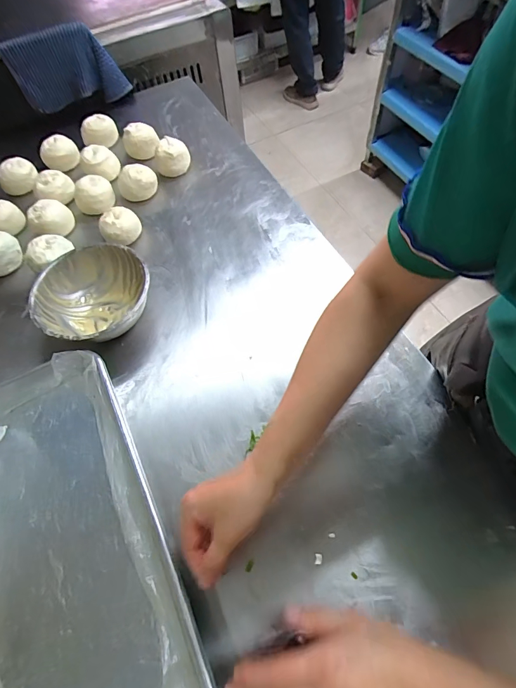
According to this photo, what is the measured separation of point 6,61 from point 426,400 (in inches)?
41.53

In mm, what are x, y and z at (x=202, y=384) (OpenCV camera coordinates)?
(-80, 59, 520)

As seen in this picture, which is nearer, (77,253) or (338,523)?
(338,523)

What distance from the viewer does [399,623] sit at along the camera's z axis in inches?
14.17

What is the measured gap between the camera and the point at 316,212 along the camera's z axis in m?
1.796

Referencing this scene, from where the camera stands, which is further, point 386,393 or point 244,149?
point 244,149

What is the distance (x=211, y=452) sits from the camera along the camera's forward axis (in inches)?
18.01

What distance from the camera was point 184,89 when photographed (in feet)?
3.060

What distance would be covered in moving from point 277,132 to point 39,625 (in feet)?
8.104

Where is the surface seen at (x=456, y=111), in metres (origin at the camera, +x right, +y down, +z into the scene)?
(0.121, -0.141, 0.218)

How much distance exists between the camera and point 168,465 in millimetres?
463

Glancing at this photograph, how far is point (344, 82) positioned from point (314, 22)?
0.373m

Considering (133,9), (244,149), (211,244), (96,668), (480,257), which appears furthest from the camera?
(133,9)

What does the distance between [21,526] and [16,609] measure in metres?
0.083

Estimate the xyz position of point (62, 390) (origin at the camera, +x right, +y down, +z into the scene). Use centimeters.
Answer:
(-27.9, 6.7, 51.2)

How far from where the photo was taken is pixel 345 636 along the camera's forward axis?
0.944ft

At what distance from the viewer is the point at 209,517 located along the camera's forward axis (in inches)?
13.05

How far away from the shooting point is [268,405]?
0.501 metres

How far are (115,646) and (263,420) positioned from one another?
282 mm

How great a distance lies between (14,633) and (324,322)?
458 mm

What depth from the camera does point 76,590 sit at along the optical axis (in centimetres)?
39.6

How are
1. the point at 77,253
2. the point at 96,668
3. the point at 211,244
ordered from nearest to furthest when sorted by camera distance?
1. the point at 96,668
2. the point at 77,253
3. the point at 211,244
